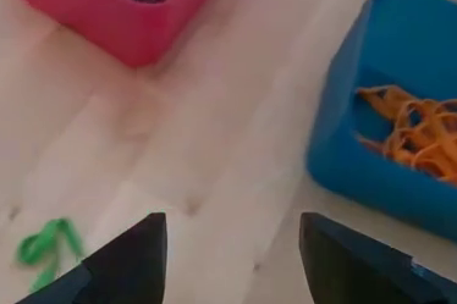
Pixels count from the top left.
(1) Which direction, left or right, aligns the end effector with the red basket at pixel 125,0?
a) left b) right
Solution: a)
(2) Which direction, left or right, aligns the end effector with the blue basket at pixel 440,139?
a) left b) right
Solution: b)
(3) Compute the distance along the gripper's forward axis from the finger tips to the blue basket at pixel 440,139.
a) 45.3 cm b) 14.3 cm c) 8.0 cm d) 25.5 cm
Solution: b)
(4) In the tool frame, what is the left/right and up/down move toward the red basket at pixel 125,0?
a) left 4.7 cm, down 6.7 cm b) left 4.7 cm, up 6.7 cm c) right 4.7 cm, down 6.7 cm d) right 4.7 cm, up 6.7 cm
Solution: b)
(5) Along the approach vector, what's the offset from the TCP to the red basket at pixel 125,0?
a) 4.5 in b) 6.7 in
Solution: a)
